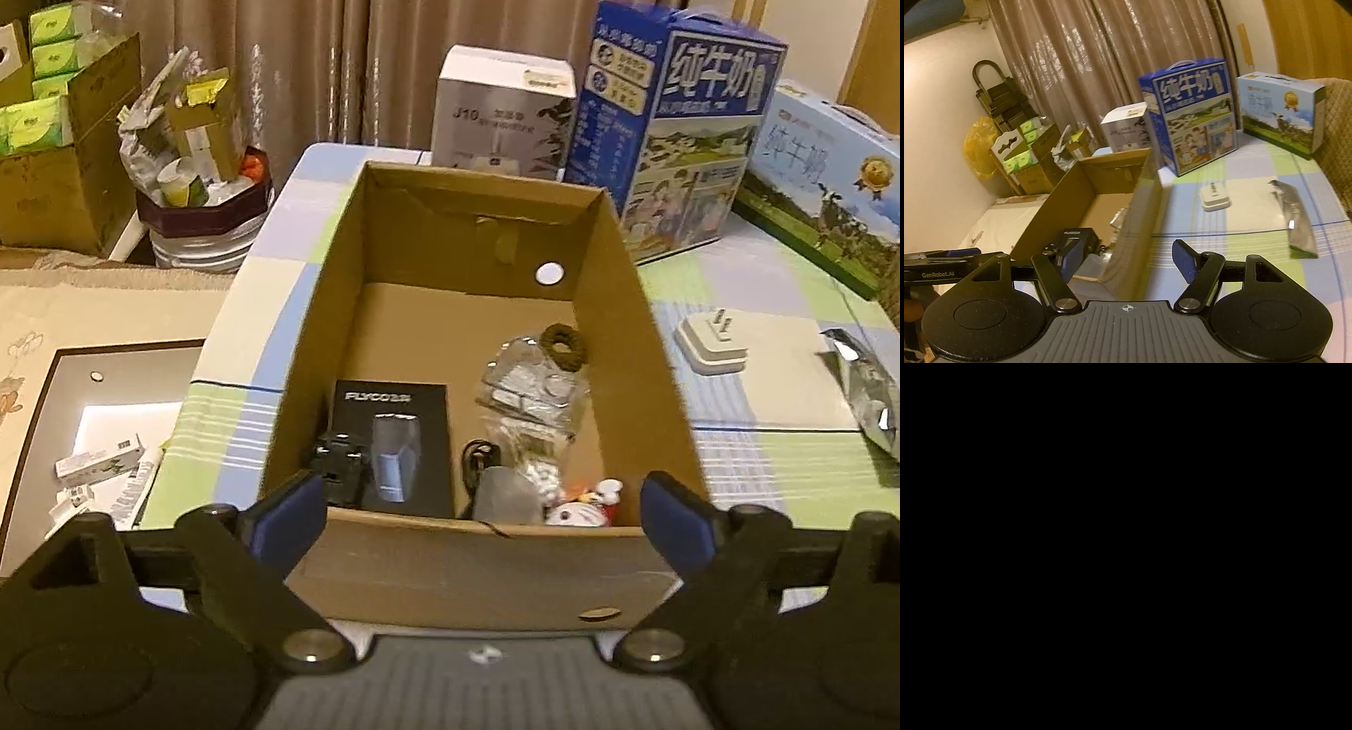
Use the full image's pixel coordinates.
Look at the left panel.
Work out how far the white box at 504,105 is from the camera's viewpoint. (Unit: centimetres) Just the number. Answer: 52
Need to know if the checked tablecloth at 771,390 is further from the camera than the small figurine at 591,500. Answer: Yes
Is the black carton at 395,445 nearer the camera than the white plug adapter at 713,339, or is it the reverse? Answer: black carton
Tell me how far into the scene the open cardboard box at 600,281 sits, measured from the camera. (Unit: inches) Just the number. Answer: 19
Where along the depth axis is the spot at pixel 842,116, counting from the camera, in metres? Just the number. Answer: 0.59
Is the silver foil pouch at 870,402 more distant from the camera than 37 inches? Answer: No
